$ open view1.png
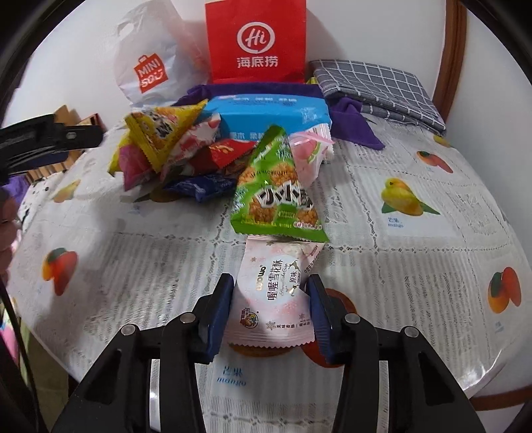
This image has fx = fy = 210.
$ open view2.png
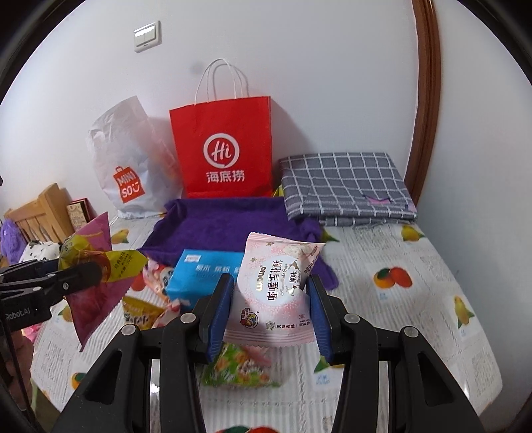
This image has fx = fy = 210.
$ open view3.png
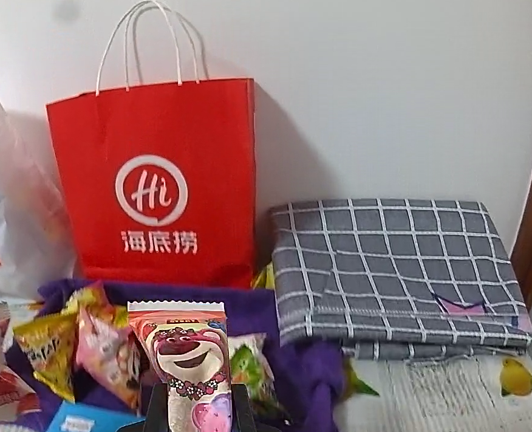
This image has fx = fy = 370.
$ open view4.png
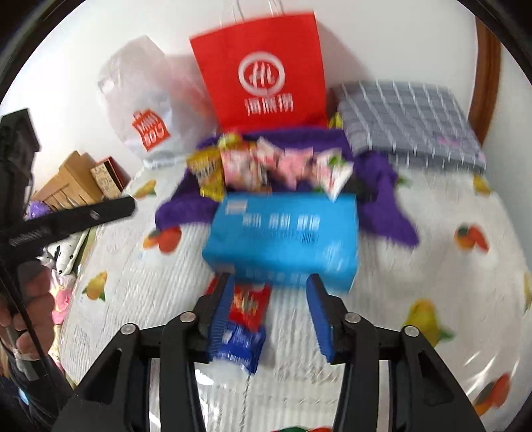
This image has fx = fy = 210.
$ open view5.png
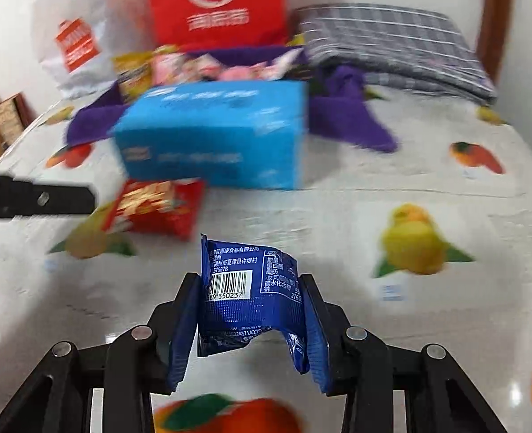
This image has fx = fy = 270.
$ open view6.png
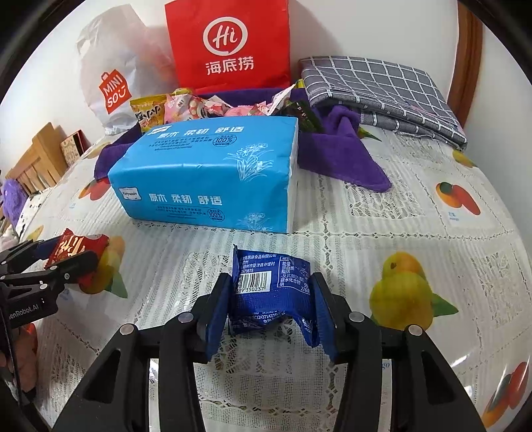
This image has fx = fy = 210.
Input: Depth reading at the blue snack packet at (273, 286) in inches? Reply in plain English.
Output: It's 4.0 in away.
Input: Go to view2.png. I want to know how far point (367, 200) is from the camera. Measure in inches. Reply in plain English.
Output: Depth: 17.7 in.
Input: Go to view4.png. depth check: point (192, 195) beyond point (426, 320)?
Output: yes
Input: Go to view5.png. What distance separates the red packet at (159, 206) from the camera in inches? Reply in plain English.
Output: Close to 7.0 in.
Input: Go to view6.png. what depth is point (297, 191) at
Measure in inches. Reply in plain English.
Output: I'd estimate 7.1 in.
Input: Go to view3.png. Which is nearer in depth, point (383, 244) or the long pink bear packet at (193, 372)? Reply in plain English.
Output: That's the long pink bear packet at (193, 372).
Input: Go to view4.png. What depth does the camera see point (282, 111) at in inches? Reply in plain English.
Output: Approximately 14.1 in.
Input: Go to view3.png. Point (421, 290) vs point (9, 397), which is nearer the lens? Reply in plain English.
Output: Going with point (9, 397).
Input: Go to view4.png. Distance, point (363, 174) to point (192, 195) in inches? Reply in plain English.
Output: About 11.2 in, straight-line.
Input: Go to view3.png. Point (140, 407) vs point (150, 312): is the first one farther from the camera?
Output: yes
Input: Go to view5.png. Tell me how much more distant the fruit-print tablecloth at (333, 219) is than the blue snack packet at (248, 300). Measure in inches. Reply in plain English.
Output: 3.8 in behind.
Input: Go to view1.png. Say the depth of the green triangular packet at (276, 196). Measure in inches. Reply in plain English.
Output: About 5.0 in from the camera.
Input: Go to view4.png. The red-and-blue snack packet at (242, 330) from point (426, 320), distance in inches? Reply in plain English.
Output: roughly 7.9 in
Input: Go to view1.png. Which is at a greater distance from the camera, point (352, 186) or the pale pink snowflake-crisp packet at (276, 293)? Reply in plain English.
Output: The more distant is point (352, 186).
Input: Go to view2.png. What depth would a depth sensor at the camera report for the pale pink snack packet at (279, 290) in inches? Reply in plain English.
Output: About 4.1 in.
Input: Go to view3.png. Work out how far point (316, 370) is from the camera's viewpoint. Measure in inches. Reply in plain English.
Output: 12.6 in, roughly.
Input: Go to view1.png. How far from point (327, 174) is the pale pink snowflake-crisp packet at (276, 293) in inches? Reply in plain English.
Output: They're about 6.1 in apart.
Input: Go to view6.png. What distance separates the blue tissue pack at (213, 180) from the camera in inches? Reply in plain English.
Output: Looks like 4.9 in.
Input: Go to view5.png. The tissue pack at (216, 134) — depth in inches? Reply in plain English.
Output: It's roughly 7.4 in from the lens.
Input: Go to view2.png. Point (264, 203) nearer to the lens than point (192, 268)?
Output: no
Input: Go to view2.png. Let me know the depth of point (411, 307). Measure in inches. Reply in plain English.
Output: About 10.2 in from the camera.
